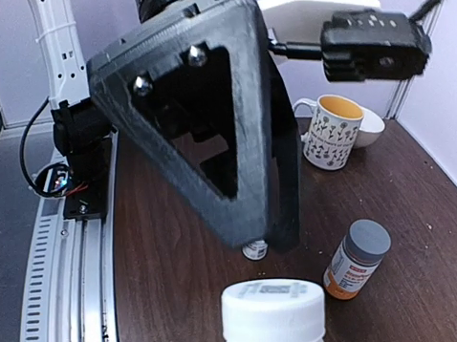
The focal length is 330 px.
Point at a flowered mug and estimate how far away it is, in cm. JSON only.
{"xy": [331, 128], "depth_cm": 53.5}
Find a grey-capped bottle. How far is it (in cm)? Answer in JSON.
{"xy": [357, 256], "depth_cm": 35.0}
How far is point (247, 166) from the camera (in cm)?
9.4
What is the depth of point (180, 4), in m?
0.097
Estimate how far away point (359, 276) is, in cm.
37.1
